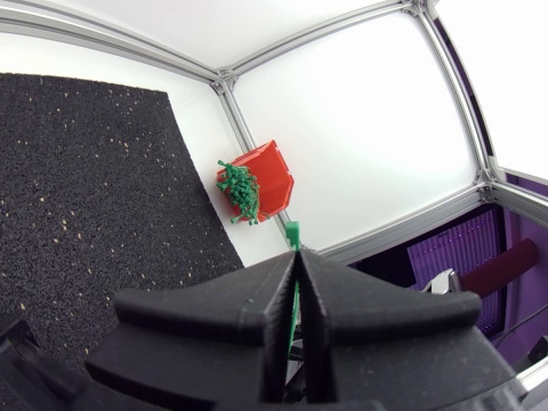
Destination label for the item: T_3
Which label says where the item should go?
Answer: T_3
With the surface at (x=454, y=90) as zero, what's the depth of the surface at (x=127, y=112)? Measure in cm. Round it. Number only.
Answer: -30
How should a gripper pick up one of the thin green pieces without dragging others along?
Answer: Pinch one loose end and lift slowly
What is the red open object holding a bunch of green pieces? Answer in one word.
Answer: Bin
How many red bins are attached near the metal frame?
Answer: One
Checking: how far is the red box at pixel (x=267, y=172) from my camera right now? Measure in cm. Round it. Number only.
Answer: 75
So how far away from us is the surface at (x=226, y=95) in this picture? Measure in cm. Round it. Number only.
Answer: 80
